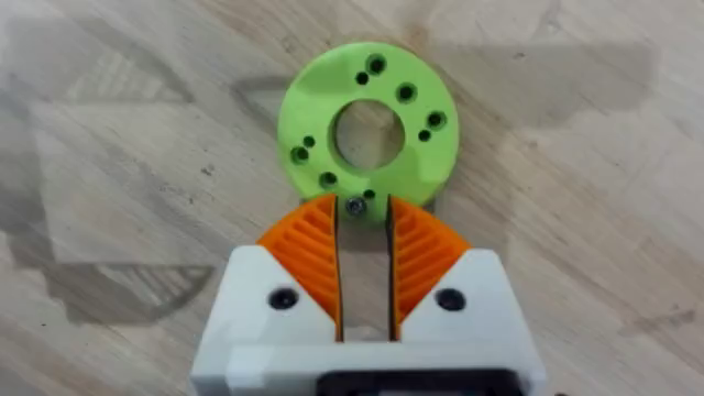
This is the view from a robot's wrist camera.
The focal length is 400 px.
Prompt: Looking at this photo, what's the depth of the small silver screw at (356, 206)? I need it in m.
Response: 0.21

